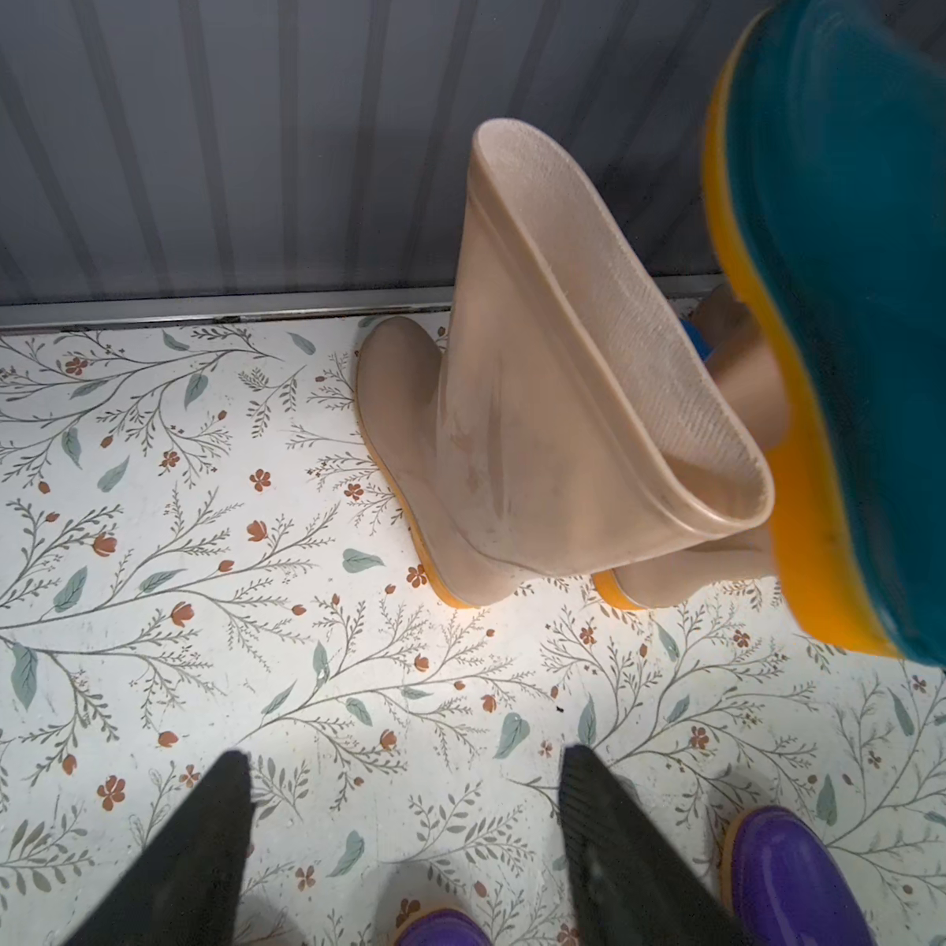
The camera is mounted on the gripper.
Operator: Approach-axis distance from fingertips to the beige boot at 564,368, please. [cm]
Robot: about 12.0cm
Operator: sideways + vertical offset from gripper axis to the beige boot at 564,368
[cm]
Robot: right 5.7cm; up 3.4cm
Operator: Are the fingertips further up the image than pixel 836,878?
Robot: yes
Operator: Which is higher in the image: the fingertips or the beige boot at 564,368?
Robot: the beige boot at 564,368
